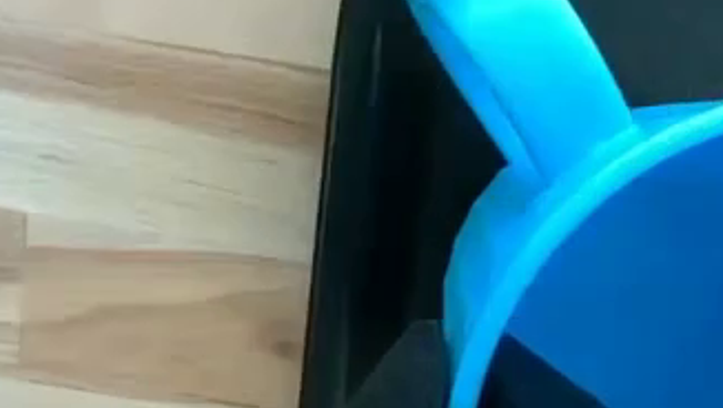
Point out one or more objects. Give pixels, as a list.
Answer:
- cup [695, 311]
- handle [506, 34]

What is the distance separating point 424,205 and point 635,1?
0.206 feet

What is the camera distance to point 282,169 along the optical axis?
16.3cm

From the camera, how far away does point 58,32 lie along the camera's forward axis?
162 millimetres

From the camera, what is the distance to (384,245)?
0.16 metres

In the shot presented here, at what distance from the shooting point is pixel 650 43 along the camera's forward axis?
0.15 metres

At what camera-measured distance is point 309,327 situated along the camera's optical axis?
0.16m

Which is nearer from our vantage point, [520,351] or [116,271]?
[520,351]

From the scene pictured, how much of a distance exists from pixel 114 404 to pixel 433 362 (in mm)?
115

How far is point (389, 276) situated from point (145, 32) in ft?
0.25

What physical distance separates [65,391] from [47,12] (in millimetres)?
89

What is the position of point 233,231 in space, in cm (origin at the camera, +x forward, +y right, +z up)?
(16.7, -2.9, -0.7)

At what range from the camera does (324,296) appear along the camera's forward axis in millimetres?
153

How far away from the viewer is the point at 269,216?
16.5cm

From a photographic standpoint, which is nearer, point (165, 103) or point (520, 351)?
point (520, 351)

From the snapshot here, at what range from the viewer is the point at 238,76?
0.526ft

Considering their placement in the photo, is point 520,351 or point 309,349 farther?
point 309,349

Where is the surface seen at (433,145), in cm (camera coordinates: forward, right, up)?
(15.8, 1.6, 1.3)
